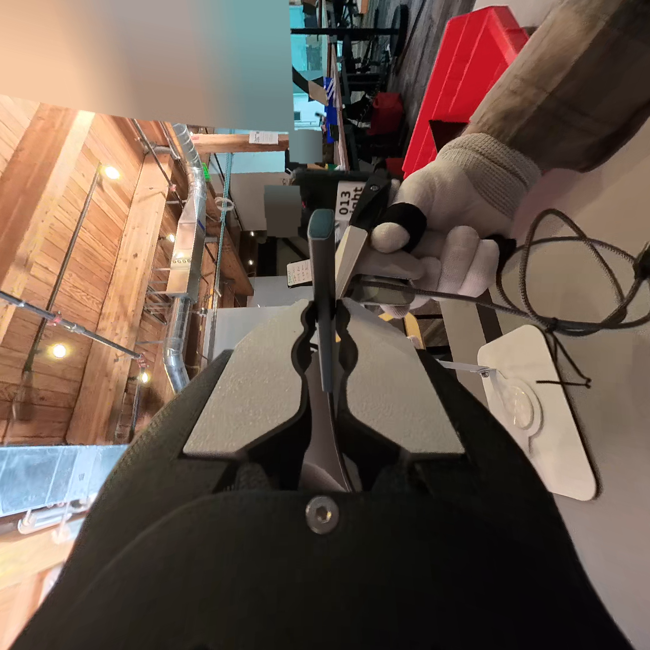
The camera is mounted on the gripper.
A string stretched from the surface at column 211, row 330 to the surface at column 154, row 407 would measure 1.53m.
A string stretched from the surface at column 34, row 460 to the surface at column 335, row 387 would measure 2.04m.
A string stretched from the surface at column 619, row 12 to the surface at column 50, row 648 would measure 0.32m.
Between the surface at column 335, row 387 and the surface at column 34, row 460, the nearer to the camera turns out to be the surface at column 335, row 387.
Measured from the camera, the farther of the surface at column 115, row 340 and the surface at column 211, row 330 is the surface at column 211, row 330.
